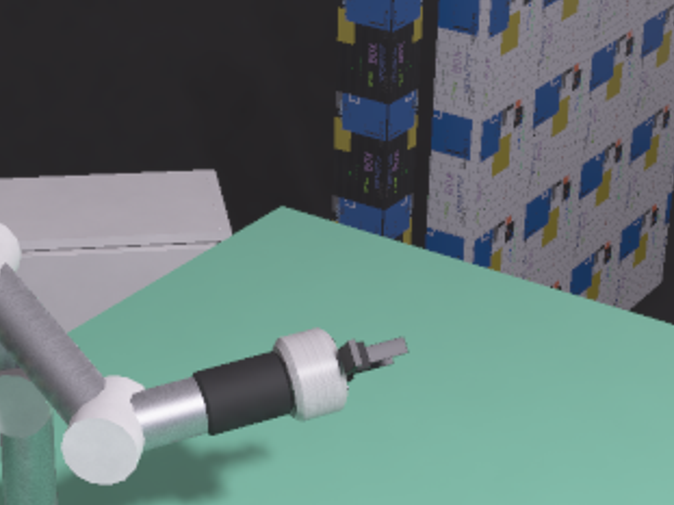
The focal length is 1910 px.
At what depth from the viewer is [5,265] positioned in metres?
1.474

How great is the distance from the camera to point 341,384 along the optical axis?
1428 millimetres

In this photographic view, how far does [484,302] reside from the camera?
2.056m

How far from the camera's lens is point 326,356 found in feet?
4.681

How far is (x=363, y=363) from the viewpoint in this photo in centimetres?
142.8
